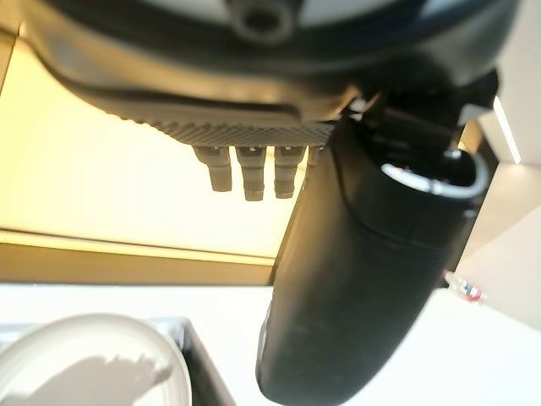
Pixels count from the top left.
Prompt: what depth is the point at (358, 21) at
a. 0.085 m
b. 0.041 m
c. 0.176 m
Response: b. 0.041 m

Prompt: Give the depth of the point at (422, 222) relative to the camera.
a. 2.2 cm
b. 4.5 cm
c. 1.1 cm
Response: b. 4.5 cm

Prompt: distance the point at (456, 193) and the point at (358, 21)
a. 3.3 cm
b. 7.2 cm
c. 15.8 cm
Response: a. 3.3 cm

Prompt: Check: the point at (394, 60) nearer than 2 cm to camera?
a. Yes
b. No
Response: b. No

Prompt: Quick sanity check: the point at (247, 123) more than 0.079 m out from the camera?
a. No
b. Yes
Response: a. No

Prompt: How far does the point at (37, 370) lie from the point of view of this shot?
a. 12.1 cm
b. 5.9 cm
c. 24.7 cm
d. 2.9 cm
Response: c. 24.7 cm

